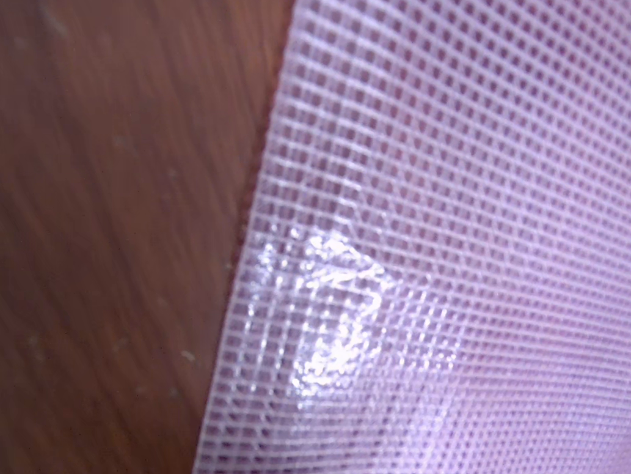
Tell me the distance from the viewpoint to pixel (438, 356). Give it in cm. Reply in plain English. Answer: Roughly 8.7 cm.
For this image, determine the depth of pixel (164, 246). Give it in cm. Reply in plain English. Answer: 6.6 cm, roughly.
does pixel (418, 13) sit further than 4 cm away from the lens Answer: yes
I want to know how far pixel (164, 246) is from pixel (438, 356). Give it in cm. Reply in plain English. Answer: My estimate is 5.9 cm.
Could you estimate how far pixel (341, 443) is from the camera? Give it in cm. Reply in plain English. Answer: Estimated at 8.3 cm.
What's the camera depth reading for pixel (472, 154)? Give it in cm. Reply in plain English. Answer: It's roughly 7.8 cm from the lens.
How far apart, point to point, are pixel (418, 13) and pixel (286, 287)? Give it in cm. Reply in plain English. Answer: approx 4.8 cm
